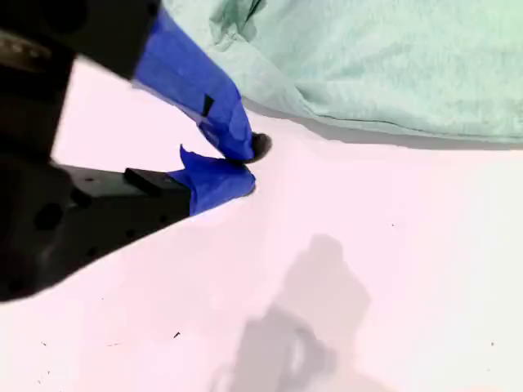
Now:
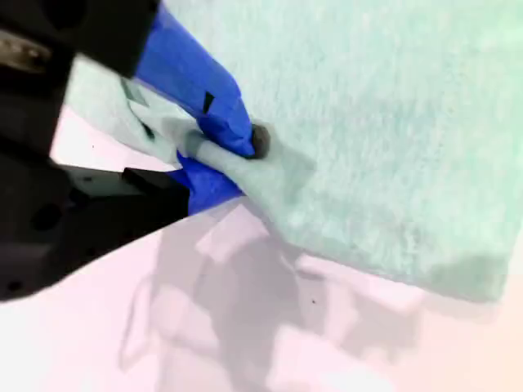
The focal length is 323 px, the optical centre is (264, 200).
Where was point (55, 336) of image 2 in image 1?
[147, 299]
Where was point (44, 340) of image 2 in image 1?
[135, 304]
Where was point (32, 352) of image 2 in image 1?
[122, 314]
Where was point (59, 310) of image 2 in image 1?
[150, 280]
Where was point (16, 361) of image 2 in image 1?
[106, 322]
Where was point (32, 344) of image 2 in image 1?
[122, 308]
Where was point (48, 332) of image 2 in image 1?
[140, 298]
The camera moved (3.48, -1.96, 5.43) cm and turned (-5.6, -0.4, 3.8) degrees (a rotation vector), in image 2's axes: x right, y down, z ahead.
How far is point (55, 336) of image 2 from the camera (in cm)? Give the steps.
In image 1: (147, 299)
Lens distortion: small
Corrected for the turn = (147, 299) rotated by (5.6, 0.4, -3.8) degrees = (158, 272)
Parallax in x = 158 - 55 = 103 px
Pixels from centre = 158 - 264 = -106 px
Depth = (focal length * move right - pixels from centre * move ahead) / parallax = (323 * 3.48 - (-106) * 5.43) / 103 = (1124.04 - (-575.58)) / 103 = 1699.62 / 103 = 16.5 cm
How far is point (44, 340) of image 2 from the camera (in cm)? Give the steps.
In image 1: (135, 304)
Lens distortion: small
Corrected for the turn = (135, 304) rotated by (5.6, 0.4, -3.8) degrees = (147, 278)
Parallax in x = 147 - 44 = 103 px
Pixels from centre = 147 - 264 = -117 px
Depth = (focal length * move right - pixels from centre * move ahead) / parallax = (323 * 3.48 - (-117) * 5.43) / 103 = (1124.04 - (-635.31)) / 103 = 1759.35 / 103 = 17.1 cm
